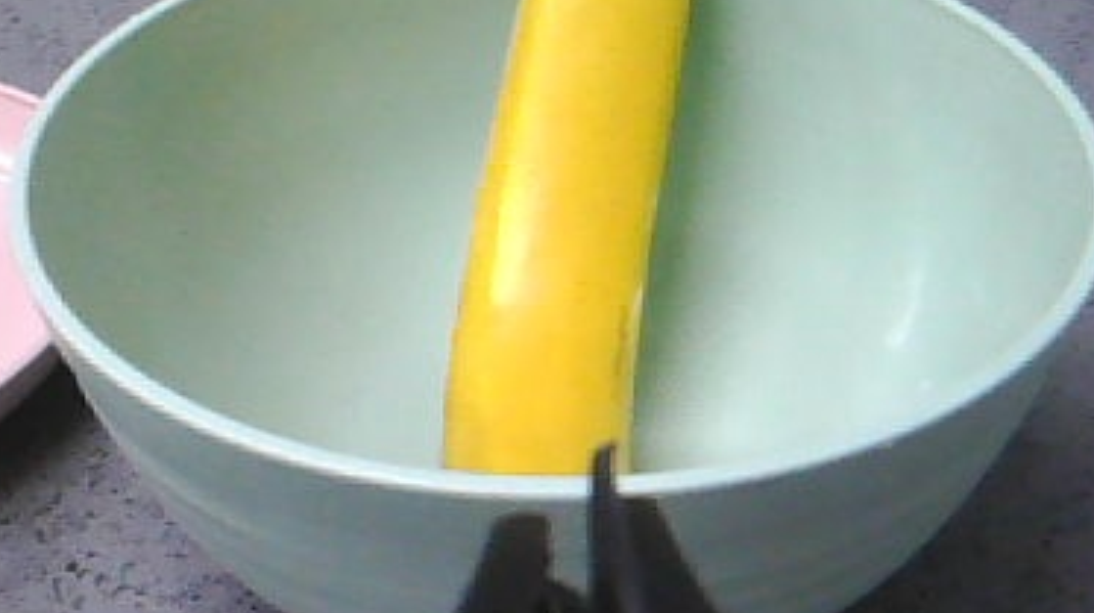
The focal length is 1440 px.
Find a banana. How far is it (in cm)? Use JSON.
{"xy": [541, 376], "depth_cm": 28.4}
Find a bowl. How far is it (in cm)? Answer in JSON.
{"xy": [247, 183], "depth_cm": 33.4}
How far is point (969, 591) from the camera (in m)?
0.306
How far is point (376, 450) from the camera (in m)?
0.321
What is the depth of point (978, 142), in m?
0.304
